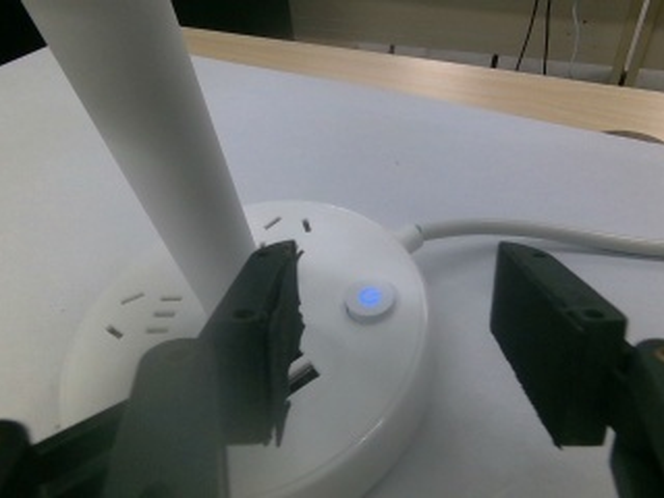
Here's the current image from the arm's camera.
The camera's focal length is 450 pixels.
### How far does the camera sit from pixel (569, 231)?
Approx. 0.176 m

### depth from camera for pixel (175, 179)
Approx. 0.098 m

### Does the gap between the lens and pixel (3, 443) exceed 0.099 m? Answer yes or no.
No

### Pixel (277, 148) — depth?
Approx. 0.272 m

### Which is closer to the camera if you compare pixel (492, 102) and pixel (115, 28)?
Pixel (115, 28)

### Judging from the image, how far is pixel (650, 227) from pixel (175, 179)?
Approx. 0.188 m

